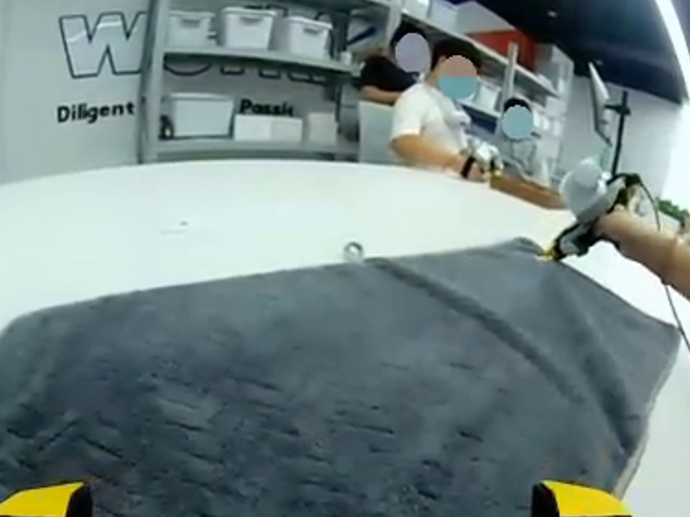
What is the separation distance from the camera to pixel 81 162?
2.07m

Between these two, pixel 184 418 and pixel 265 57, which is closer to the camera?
pixel 184 418

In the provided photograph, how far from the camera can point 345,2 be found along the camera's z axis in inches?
94.64

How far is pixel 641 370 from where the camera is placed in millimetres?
293

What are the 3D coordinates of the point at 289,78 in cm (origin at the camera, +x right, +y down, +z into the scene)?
(-39.1, -140.8, 277.0)

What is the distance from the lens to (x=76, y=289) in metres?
0.28

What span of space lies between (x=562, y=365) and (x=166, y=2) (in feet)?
7.20

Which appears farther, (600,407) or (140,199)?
(140,199)

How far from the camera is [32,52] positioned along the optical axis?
1.58 metres

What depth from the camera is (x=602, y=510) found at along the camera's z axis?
0.233 ft

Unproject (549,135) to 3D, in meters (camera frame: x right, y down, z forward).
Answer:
(2.563, -1.626, 4.260)

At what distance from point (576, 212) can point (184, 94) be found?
2187 mm

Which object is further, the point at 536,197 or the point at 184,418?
the point at 536,197

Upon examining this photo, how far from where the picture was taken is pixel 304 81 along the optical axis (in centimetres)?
285.3

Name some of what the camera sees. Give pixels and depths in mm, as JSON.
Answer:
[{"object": "dark grey plush towel", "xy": [302, 449], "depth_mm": 169}, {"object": "white shirt", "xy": [427, 114], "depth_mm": 1574}]

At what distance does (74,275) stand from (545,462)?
1.330 ft

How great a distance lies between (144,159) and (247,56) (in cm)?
88.2

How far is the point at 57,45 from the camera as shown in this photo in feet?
5.52
